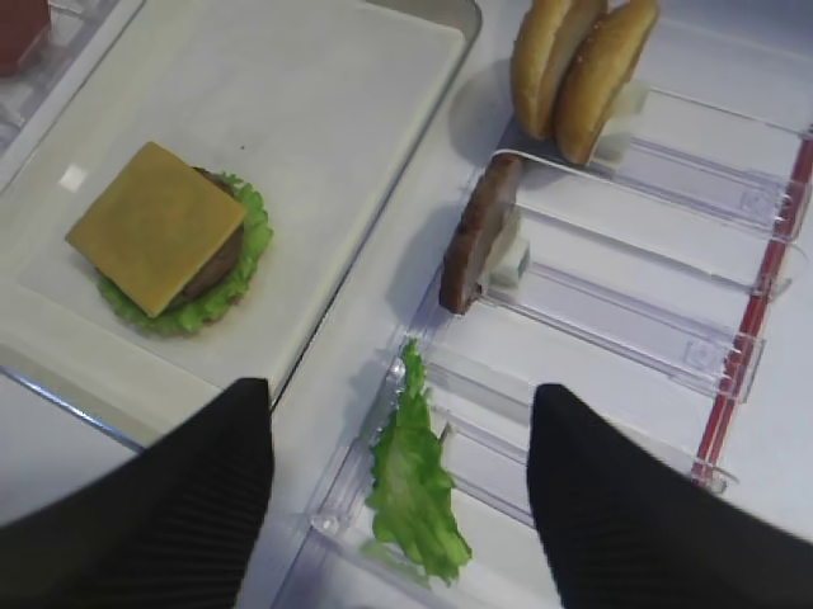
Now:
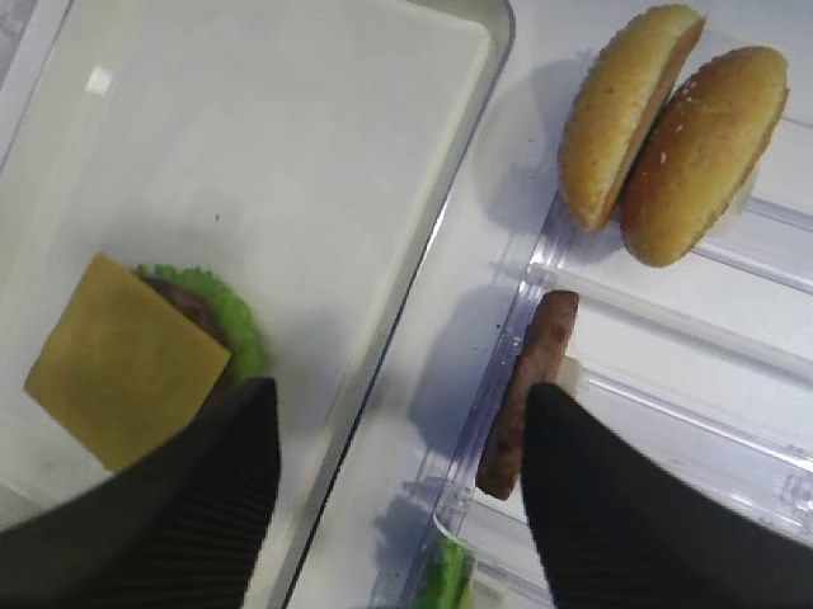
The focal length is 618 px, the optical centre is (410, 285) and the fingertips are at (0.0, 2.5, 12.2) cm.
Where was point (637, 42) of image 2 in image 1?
out of view
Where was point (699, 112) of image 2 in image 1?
[602, 28]
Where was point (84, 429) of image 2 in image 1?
[112, 267]
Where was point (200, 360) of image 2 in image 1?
[221, 216]
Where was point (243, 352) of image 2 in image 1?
[254, 228]
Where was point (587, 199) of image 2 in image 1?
[528, 81]
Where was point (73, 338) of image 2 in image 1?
[116, 200]
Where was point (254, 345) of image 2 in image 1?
[264, 225]
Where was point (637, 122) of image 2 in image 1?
[560, 22]
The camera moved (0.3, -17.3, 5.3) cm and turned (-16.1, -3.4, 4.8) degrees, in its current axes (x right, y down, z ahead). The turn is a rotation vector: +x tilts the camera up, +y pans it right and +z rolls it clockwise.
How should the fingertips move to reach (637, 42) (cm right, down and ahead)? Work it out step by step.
In image 1: out of view, so can't triangulate
Estimated depth ≈ 22.4 cm
Right of the camera ≈ 8.1 cm
Down from the camera ≈ -8.7 cm
Offset = (right, down, depth) − fingertips = (8.1, -8.7, 22.4) − (0.0, 2.5, 12.2) = (8.1, -11.2, 10.2) cm
Between the fingers? no
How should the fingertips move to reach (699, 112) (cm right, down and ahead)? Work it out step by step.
In image 1: (602, 28)
Lens distortion: small
Corrected for the turn = (602, 28) rotated by (16.1, 3.4, -4.8) degrees = (649, -241)
Disparity in y = -241 − 112 = -353 px
Pixels from centre = -241 − 285 = -526 px
Depth = (focal length × move down − pixels from centre × move ahead) / disparity = (618 × (-17.3) − (-526) × 5.3) / (-353) = (-10691.4 − (-2787.8)) / (-353) = -7903.6 / (-353) = 22.4 cm
Right of the camera = (x − centre x) × depth / focal length = (699 − 410) × 22.4 / 618 = 10.5 cm
Down from the camera = (y − centre y) × depth / focal length = (112 − 285) × 22.4 / 618 = -6.3 cm
Offset = (right, down, depth) − fingertips = (10.5, -6.3, 22.4) − (0.0, 2.5, 12.2) = (10.5, -8.8, 10.2) cm
Between the fingers? no
